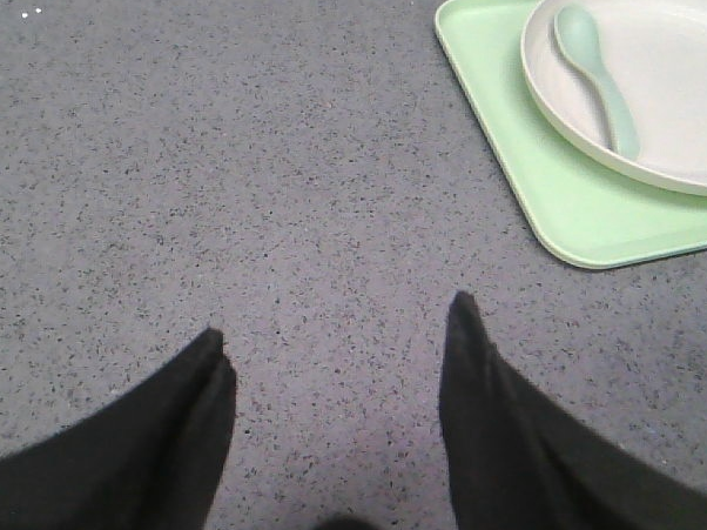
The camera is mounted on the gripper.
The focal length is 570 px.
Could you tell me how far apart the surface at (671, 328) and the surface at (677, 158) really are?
approx. 13.5 centimeters

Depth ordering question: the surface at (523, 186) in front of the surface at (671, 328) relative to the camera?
nope

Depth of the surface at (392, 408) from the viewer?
approx. 30.4 centimeters

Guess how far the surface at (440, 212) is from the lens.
approx. 37.2 centimeters

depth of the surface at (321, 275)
approx. 34.5 centimeters

